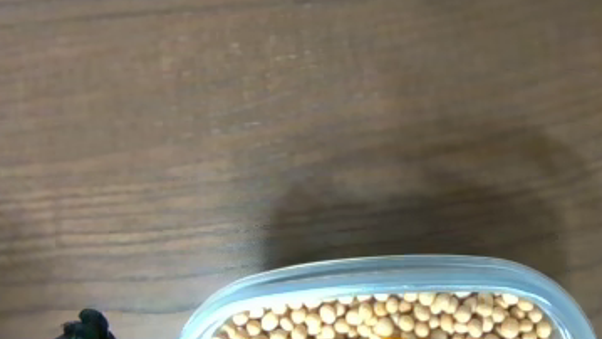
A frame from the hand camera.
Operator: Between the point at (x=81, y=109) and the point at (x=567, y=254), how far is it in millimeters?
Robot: 253 millimeters
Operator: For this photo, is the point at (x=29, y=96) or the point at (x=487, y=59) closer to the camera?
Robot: The point at (x=487, y=59)
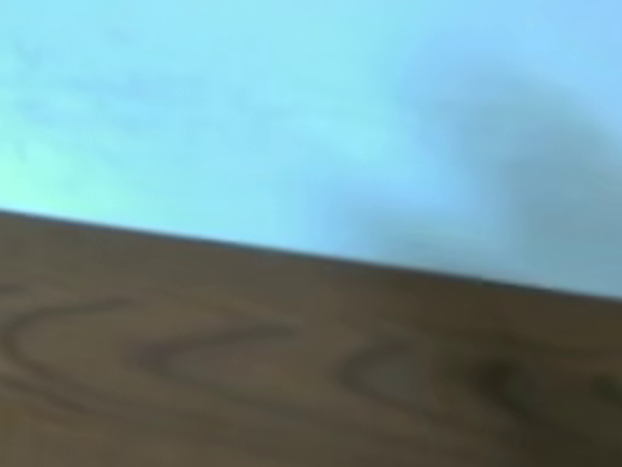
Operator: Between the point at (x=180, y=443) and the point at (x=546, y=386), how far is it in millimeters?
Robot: 245 millimeters
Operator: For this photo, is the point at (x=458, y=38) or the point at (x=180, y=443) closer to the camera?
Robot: The point at (x=458, y=38)
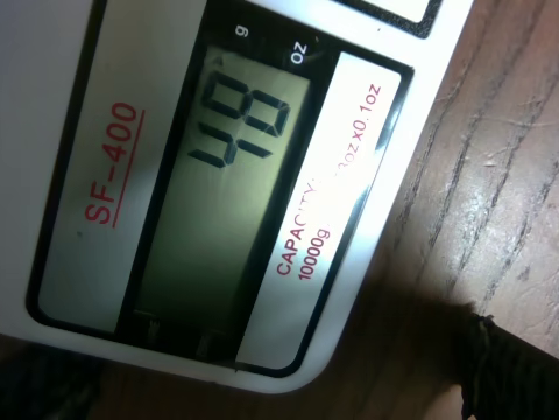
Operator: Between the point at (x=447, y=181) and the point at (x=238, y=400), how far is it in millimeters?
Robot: 76 millimeters
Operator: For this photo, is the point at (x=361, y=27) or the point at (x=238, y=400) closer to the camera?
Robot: The point at (x=361, y=27)
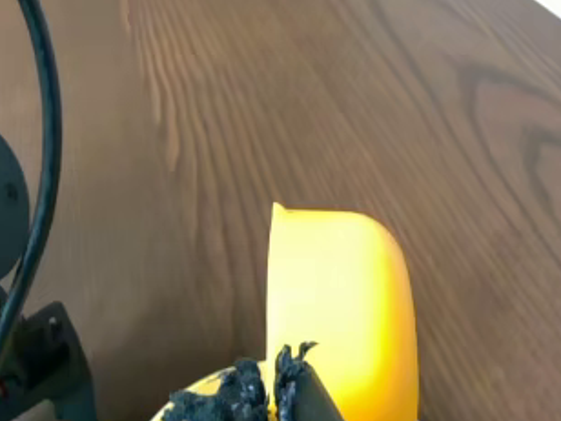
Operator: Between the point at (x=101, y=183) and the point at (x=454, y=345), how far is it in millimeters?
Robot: 281 millimeters
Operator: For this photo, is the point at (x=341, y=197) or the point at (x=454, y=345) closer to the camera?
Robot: The point at (x=454, y=345)
